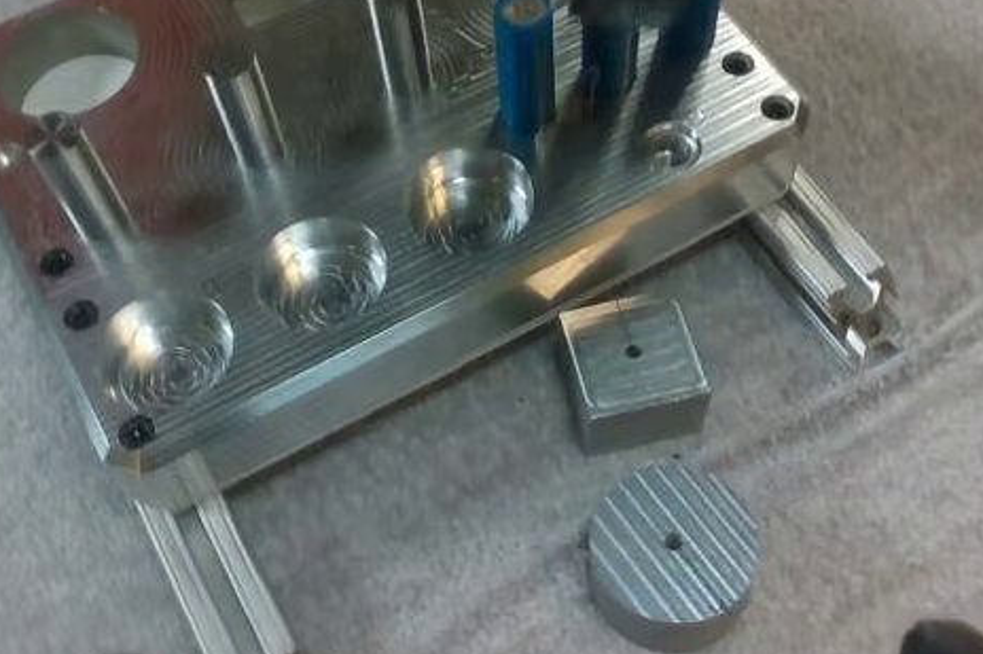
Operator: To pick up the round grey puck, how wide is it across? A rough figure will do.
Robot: approximately 50 mm
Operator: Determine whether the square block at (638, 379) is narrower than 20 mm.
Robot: no
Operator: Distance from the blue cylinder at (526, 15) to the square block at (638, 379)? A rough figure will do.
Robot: approximately 116 mm
